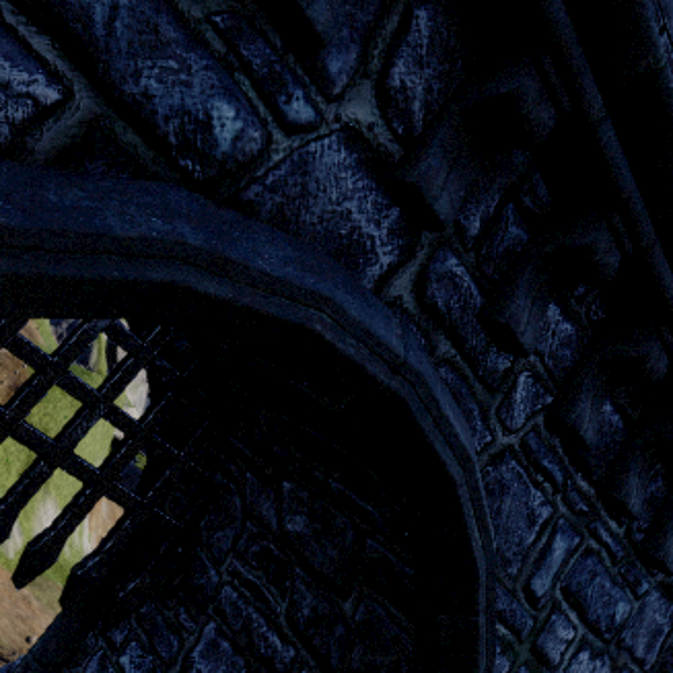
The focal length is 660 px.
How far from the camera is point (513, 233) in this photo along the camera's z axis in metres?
3.55

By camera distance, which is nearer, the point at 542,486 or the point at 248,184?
the point at 248,184

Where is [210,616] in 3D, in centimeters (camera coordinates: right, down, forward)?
(-111, 243, 605)

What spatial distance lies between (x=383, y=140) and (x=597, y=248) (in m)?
1.34

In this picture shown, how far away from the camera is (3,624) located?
1697cm

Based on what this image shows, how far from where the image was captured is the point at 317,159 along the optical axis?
2.67m

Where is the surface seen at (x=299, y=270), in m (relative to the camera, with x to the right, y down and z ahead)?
(-0.14, -0.26, 2.51)

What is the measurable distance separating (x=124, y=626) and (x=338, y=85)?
5966 millimetres

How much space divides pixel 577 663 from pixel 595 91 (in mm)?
4193

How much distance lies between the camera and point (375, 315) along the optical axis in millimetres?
2849

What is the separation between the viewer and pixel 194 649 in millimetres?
5998

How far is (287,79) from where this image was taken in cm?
249

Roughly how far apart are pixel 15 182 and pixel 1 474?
83.2ft

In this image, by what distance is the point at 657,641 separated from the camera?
237 inches

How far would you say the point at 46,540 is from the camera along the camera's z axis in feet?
18.0

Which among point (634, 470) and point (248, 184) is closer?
point (248, 184)

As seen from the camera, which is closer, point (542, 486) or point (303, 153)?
point (303, 153)

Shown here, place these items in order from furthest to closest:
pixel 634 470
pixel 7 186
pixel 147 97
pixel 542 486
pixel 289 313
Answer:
pixel 634 470 → pixel 542 486 → pixel 289 313 → pixel 147 97 → pixel 7 186

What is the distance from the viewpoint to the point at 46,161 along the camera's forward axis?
2.05 m

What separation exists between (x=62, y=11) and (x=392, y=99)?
1.40m

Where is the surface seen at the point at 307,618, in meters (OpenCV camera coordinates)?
(-0.22, 2.09, 5.19)

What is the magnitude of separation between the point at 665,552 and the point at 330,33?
4723 mm

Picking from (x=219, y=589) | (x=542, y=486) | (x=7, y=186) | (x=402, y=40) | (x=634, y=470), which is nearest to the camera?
(x=7, y=186)
